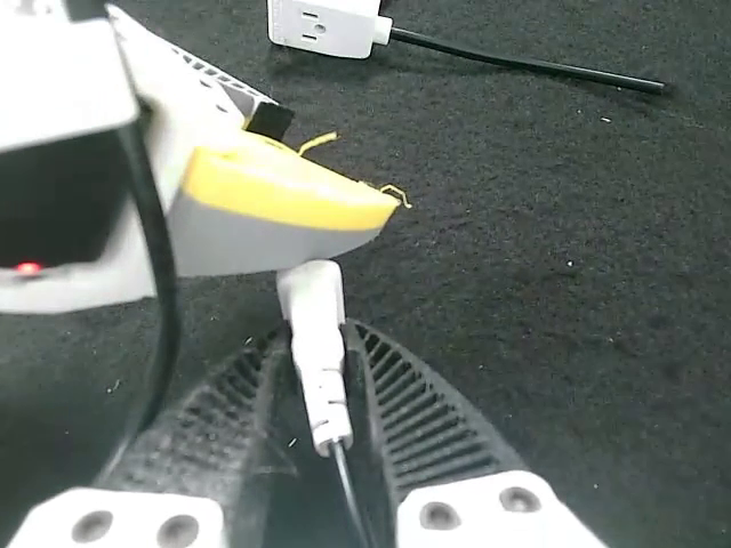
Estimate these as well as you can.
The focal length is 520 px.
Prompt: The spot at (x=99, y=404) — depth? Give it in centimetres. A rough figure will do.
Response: 18

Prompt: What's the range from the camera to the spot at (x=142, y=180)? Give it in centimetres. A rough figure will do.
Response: 8

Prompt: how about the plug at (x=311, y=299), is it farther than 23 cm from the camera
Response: No

